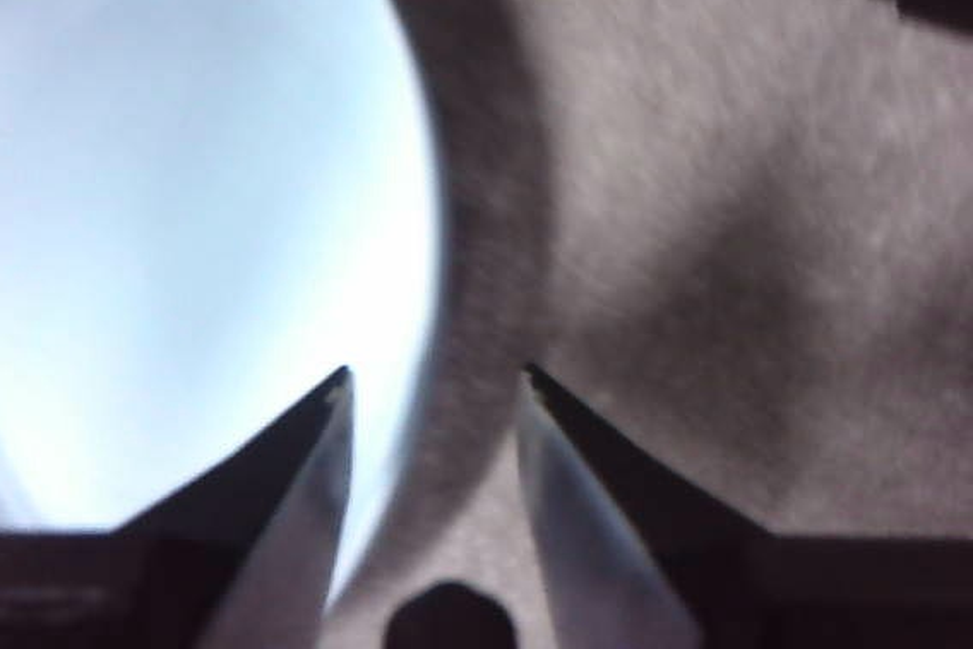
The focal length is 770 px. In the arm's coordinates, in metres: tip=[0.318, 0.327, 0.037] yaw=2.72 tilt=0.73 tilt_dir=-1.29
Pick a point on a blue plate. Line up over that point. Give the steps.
Blue plate: at (160, 173)
Spot straight below the gripper: (487, 383)
Gap right in the image ≈ -0.082 m
Gap up in the image ≈ 0.048 m
Image right, in the arm's axes = (cos(yaw), sin(yaw)) = (cos(2.72), sin(2.72)) = (-0.912, 0.409)
Image up, in the arm's axes = (-sin(yaw), cos(yaw)) = (-0.409, -0.912)
Move = gap right · image right + gap up · image up = -0.082 · (-0.912, 0.409) + 0.048 · (-0.409, -0.912) = (0.055, -0.077) m
New position = tip + move = (0.318, 0.327) + (0.055, -0.077) = (0.373, 0.250) m
Length of the move = √(0.055² + (-0.077)²) = 0.095 m
Already lined up (within 0.02 m)? 0.095 ≥ 0.02, so no
